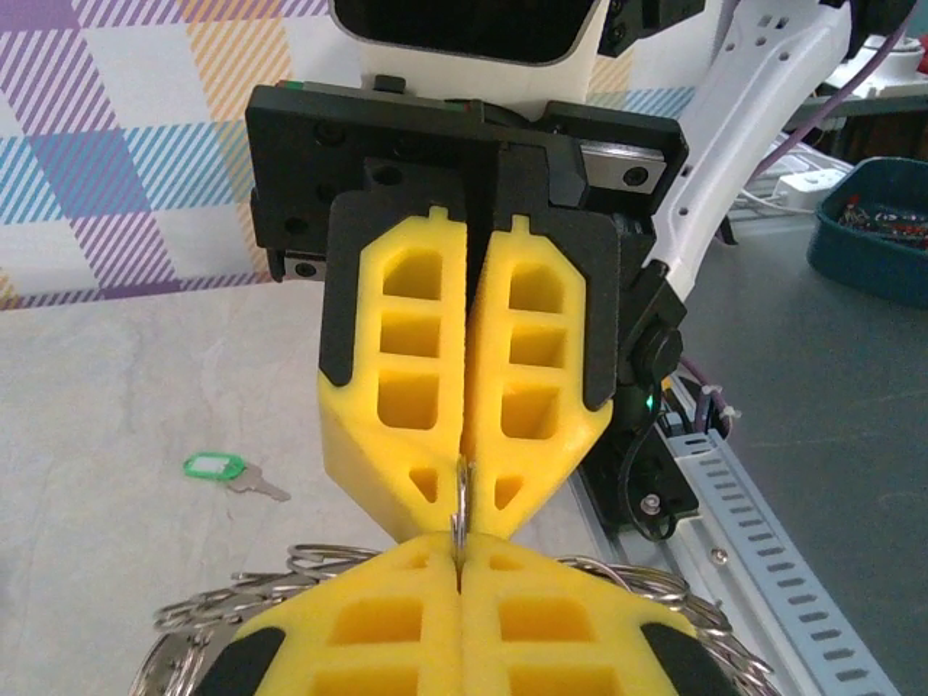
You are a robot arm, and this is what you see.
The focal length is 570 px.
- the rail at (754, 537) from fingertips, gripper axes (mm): 201 right; 207 down; 217 forward
